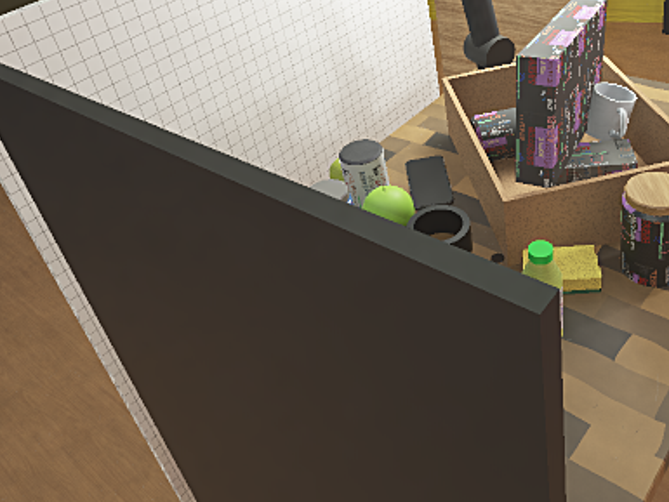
Which is closest to the camera between the can at (364, 169) and the jar at (655, 228)?
jar
Give an estimate of the distance between the can at (364, 169) and the spot at pixel (435, 176). Use cm. Roughly is fine. Number only.
16
What's the camera depth reading for the mug at (609, 112), in cm? Roughly is fine. Number only.
106
